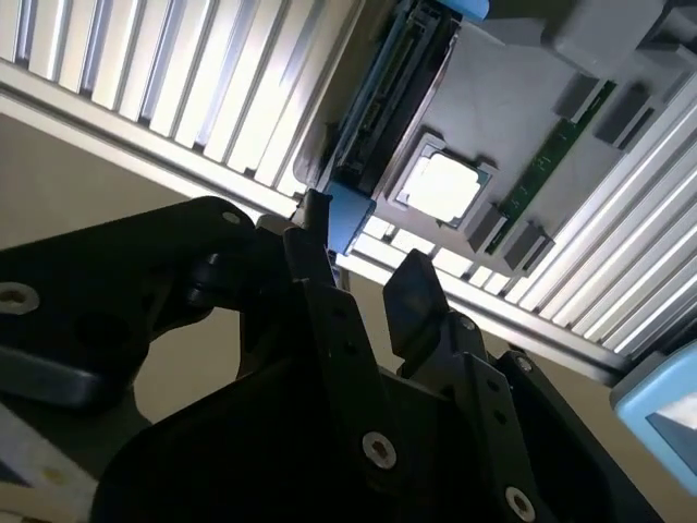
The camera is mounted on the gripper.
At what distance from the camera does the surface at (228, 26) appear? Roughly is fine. roughly 28 cm
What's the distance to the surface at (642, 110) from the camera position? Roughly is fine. roughly 28 cm
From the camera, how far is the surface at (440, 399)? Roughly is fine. roughly 9 cm
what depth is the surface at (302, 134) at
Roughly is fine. roughly 31 cm
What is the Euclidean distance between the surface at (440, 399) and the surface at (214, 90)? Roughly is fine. roughly 28 cm
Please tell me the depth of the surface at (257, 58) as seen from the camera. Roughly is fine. roughly 29 cm
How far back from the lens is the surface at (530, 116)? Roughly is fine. roughly 30 cm
